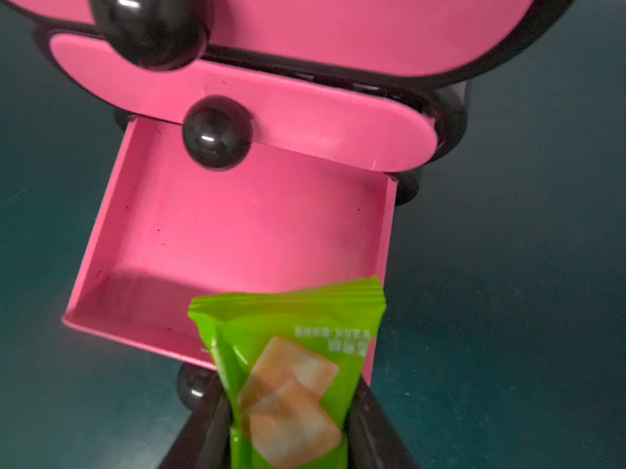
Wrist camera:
- How much distance separates the camera from the surface at (608, 244)? Measure in millimetres. Number only.
= 232
- So how far away from us is the surface at (376, 415) in this picture? Measure in millimetres. Number only.
= 77
- How far away does the surface at (224, 40) sit from the point where this was shot? Measure in millimetres. Number only.
= 95
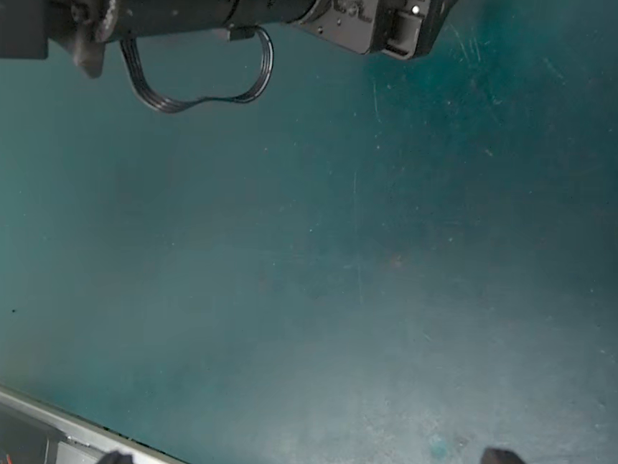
- How much distance separates the camera from the surface at (113, 128)? Measure in millimetres. Number only.
= 468
- So how far away from us is the surface at (333, 96) in this picture? Measure in millimetres. Number only.
= 335
- How far away does the surface at (543, 307) sit from the point where this was shot? Measure in millimetres. Number only.
= 251
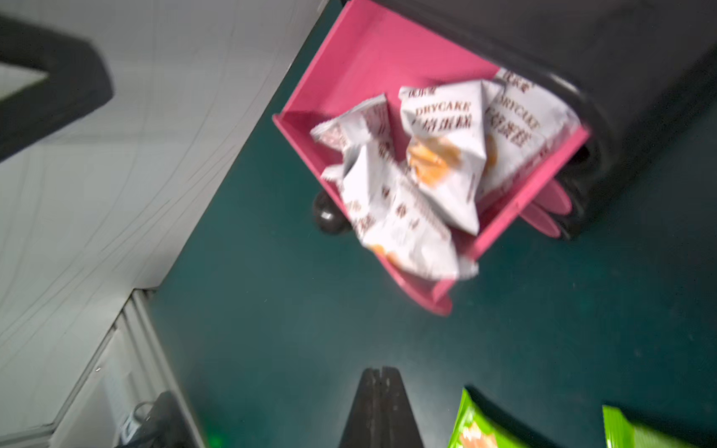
- How much distance separates the camera from the surface at (518, 110)? Measure in millimetres. Number only.
= 140
- So how far away from us is the surface at (471, 317) in this picture? Measure in millimetres. Number only.
= 257
- How far away does the surface at (377, 68) sit from the point where this was shot? Measure in millimetres. Number only.
= 214
